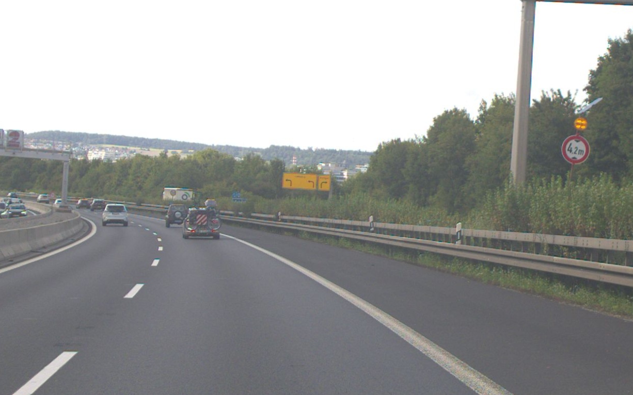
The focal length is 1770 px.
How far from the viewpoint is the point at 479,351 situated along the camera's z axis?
19.4 metres

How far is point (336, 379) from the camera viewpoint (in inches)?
629

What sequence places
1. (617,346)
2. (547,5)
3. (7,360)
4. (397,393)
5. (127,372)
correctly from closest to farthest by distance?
(397,393) → (127,372) → (7,360) → (617,346) → (547,5)

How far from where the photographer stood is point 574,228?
116 ft

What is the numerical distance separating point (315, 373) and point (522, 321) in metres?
9.13

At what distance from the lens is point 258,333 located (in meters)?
21.8

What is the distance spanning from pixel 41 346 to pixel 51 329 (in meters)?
2.91

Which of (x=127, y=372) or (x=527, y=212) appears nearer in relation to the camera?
(x=127, y=372)

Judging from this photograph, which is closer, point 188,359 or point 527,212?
point 188,359

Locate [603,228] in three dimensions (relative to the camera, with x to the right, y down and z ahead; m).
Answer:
(5.29, 0.57, 32.65)

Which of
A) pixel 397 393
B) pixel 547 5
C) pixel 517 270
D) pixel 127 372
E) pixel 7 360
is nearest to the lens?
pixel 397 393

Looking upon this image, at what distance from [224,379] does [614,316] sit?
11089 millimetres

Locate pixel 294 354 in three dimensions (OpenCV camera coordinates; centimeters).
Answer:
(-24, 165, 1874)

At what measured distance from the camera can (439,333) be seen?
22.1m

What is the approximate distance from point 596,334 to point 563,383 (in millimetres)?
6371

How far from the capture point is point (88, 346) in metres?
19.5

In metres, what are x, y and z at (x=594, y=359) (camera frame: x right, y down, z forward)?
(2.91, 1.69, 18.54)

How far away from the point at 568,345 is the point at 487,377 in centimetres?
399

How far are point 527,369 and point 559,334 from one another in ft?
16.2

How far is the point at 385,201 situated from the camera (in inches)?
2883

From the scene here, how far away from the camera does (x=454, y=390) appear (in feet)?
49.9

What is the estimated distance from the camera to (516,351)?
19389 millimetres

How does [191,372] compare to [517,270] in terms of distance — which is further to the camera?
[517,270]
